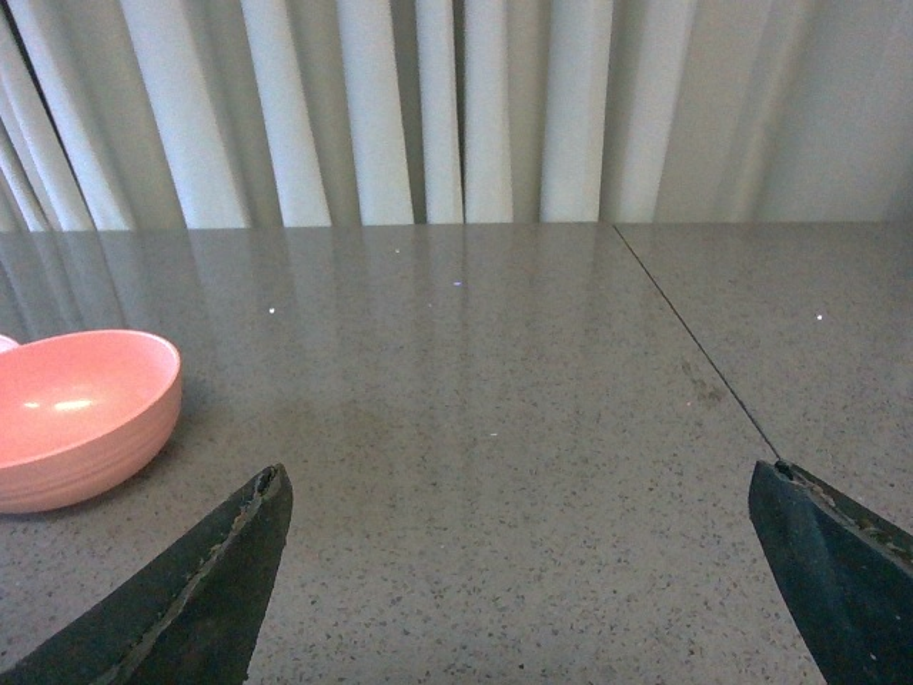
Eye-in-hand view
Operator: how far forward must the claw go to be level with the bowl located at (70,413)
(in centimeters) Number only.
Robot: 21.5
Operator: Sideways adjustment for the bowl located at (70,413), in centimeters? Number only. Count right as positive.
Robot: -25.6
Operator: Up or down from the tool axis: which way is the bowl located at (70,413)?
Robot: down
